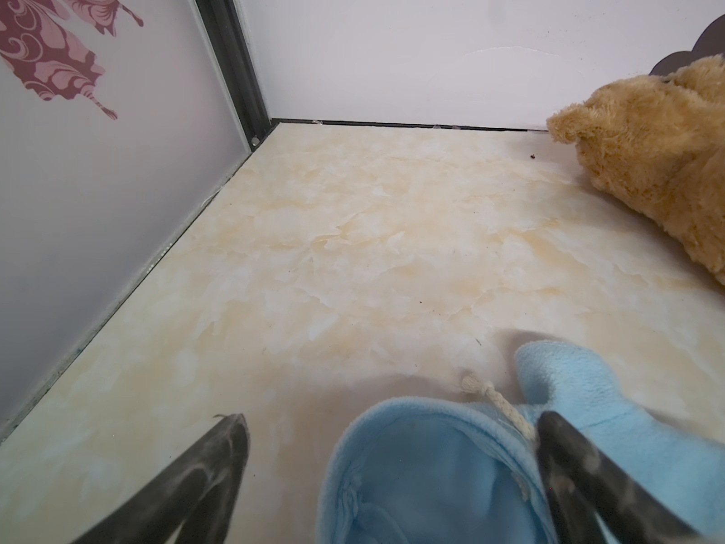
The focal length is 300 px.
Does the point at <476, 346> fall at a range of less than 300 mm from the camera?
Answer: Yes
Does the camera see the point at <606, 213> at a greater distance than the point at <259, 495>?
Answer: Yes
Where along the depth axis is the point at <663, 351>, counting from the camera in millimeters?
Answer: 173 mm
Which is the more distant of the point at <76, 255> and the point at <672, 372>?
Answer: The point at <76, 255>
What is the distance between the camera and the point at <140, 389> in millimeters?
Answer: 198 mm
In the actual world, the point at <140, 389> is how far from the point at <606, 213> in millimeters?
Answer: 372 mm
